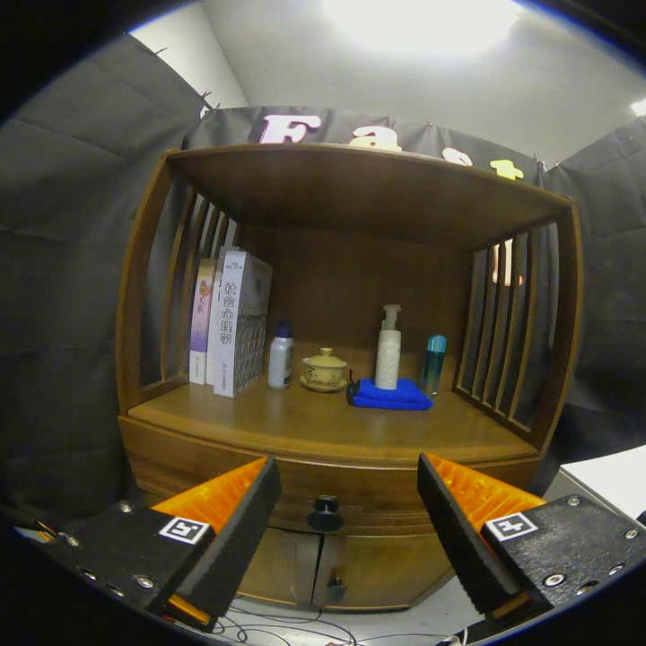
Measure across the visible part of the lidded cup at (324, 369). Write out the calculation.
Actual span ~ 8.1 cm
Edges: (304, 368), (349, 372)
Apparent span = sqrt((349 - 304)**2 + (372 - 368)**2) = 45 px
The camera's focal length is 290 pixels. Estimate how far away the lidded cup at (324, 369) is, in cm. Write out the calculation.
Depth = focal length * actual span / apparent span = 290 * 8.1 / 45 = 52.2 cm
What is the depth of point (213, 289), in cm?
43.0
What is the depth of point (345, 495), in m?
0.278
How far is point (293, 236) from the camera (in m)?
0.604
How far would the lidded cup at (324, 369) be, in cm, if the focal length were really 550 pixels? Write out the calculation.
Depth = focal length * actual span / apparent span = 550 * 8.1 / 45 = 99.0 cm
